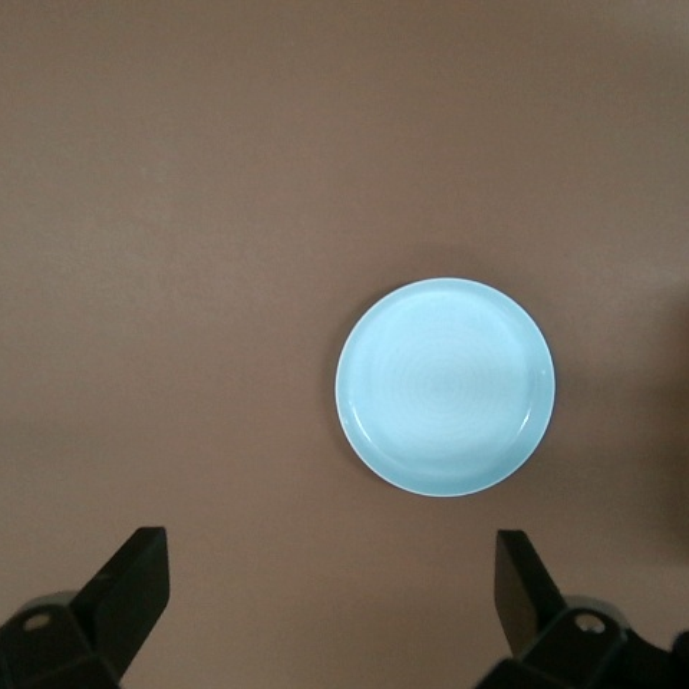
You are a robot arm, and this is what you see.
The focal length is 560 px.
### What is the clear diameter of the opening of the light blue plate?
17.4 centimetres

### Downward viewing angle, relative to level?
87 deg

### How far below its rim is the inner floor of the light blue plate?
1.1 centimetres

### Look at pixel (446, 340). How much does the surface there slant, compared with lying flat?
1 deg

